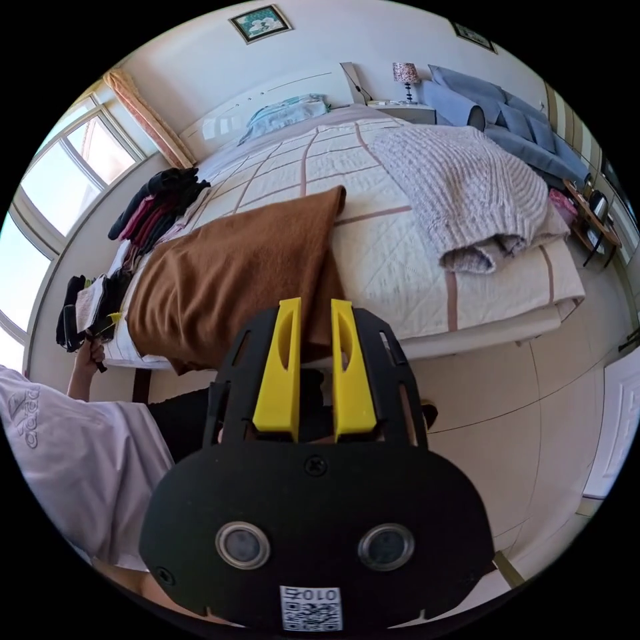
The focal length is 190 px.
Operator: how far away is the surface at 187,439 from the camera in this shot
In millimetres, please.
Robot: From the lens, the surface at 187,439 is about 218 millimetres away.
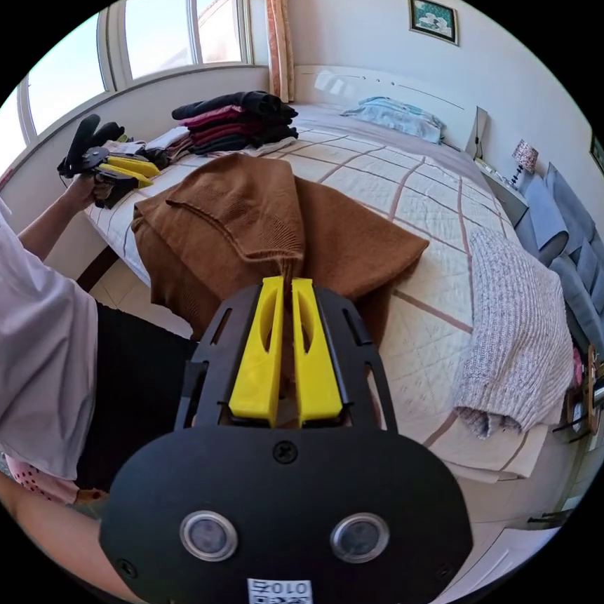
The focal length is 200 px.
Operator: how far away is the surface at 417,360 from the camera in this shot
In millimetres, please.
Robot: From the lens, the surface at 417,360 is about 182 millimetres away.
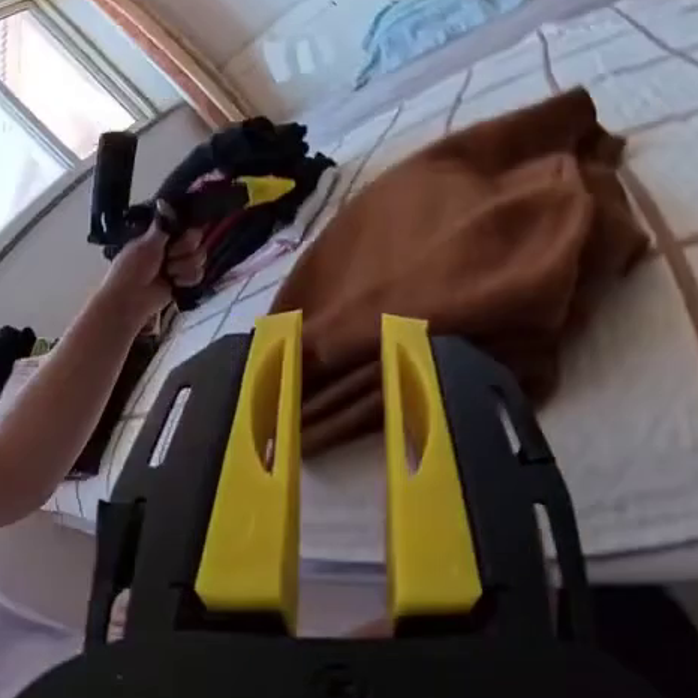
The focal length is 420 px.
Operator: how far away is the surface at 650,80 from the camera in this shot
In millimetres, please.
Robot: From the lens, the surface at 650,80 is about 321 millimetres away.
